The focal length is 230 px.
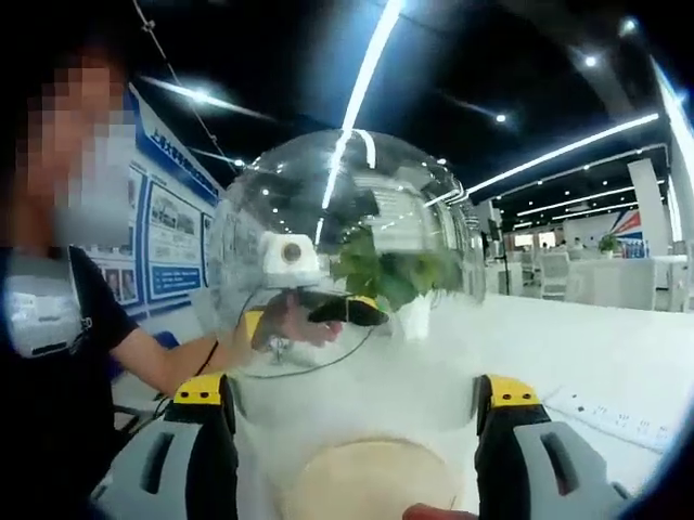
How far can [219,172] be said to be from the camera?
3060 millimetres

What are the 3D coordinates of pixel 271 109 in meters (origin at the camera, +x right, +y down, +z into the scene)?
(-1.014, -1.876, 2.154)

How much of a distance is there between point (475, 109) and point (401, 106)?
94.8 centimetres

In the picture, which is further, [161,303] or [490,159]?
[490,159]

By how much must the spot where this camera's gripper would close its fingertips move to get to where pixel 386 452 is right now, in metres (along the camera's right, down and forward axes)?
(0.019, 0.132, 0.045)

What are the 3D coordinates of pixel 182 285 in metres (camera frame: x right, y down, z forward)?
(-1.902, 0.214, 1.989)

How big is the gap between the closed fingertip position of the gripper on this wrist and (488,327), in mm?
592

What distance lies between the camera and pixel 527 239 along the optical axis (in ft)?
13.785

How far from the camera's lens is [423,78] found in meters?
1.748

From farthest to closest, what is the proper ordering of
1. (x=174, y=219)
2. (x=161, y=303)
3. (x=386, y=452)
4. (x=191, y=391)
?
(x=174, y=219), (x=161, y=303), (x=386, y=452), (x=191, y=391)

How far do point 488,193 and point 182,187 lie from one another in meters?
5.329

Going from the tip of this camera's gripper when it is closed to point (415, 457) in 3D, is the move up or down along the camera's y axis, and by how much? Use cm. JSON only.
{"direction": "down", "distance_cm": 13.1}

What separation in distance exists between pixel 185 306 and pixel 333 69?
2936 mm

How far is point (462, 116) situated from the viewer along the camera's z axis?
2.253 m

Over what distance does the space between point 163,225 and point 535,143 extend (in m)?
4.880

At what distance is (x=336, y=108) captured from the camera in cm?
226.2

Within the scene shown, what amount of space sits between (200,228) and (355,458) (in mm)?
3225

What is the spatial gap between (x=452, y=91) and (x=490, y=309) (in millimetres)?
2477

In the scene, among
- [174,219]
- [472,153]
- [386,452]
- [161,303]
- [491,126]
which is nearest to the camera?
[386,452]

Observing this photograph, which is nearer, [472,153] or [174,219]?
[174,219]

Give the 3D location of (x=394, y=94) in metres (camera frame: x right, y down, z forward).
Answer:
(0.433, -1.956, 2.062)

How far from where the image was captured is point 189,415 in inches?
2.10

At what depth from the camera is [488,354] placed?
0.399 m

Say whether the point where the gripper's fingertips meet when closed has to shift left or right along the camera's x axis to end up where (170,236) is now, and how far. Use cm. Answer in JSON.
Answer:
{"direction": "left", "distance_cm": 190.6}

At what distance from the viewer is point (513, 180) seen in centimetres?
345.2

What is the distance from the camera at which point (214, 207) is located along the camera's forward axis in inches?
119.18

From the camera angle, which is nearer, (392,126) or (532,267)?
(392,126)
